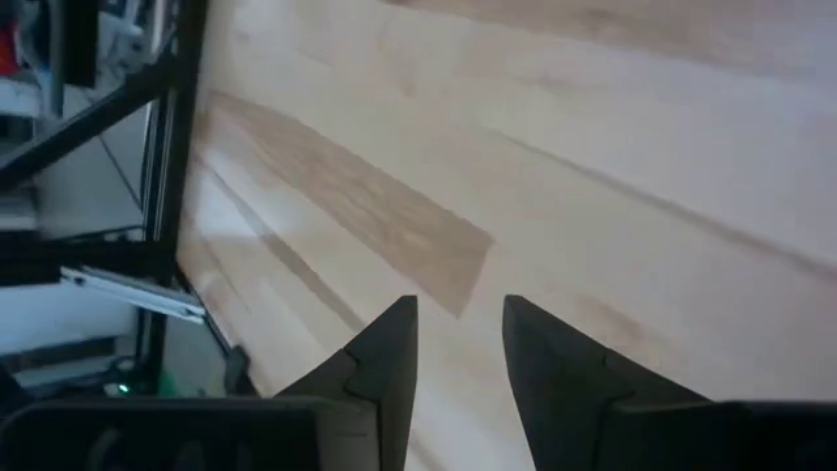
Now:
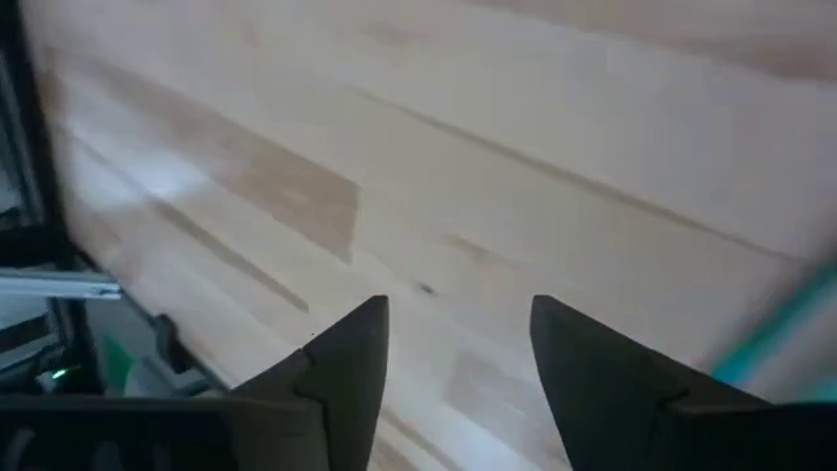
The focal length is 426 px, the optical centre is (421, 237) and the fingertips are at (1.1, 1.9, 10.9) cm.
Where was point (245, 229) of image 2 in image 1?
[352, 271]
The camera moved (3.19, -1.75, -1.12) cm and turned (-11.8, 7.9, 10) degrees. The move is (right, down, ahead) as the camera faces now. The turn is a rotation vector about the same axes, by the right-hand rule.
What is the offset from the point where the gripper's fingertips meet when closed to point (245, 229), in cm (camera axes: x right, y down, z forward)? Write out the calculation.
In image 1: (352, 271)
Lens distortion: small
Corrected for the turn = (352, 271) rotated by (11.8, -7.9, -10) degrees = (289, 200)
Disparity in x = 289 - 245 = 44 px
Pixels from centre = 289 - 421 = -132 px
Depth = (focal length · move right - pixels from centre · move ahead) / disparity = (426 · 3.19 - (-132) · (-1.12)) / 44 = (1358.94 - 147.84) / 44 = 1211.1 / 44 = 27.5 cm
Right of the camera = (x - centre x) · depth / focal length = (245 - 421) · 27.5 / 426 = -11.4 cm
Down from the camera = (y - centre y) · depth / focal length = (229 - 237) · 27.5 / 426 = -0.5 cm
Offset = (right, down, depth) - fingertips = (-11.4, -0.5, 27.5) - (1.1, 1.9, 10.9) = (-12.5, -2.4, 16.6) cm
Between the fingers? no
